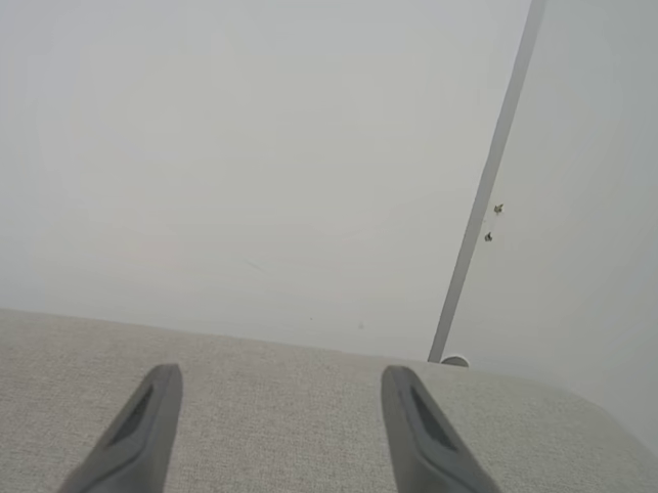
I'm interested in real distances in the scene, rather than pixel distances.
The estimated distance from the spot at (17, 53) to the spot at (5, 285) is 0.284 m.
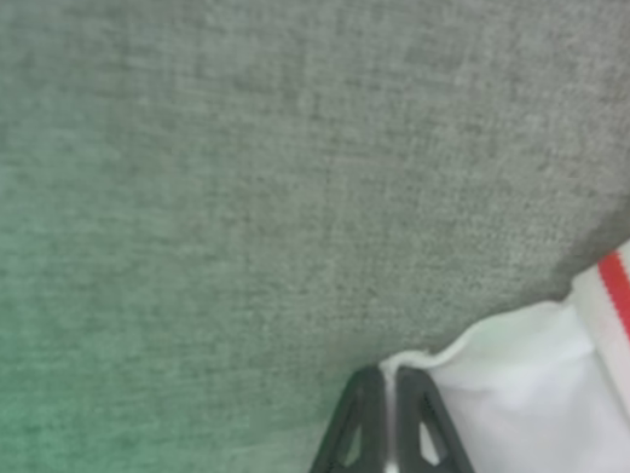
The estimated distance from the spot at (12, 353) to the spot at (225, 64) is 0.043 m.
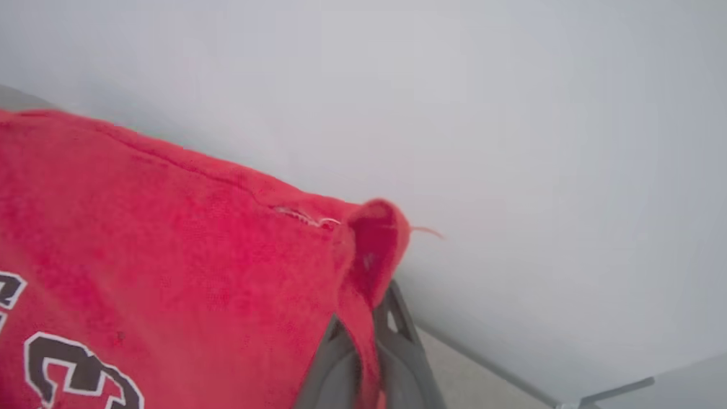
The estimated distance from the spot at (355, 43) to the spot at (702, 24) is 0.240 m.
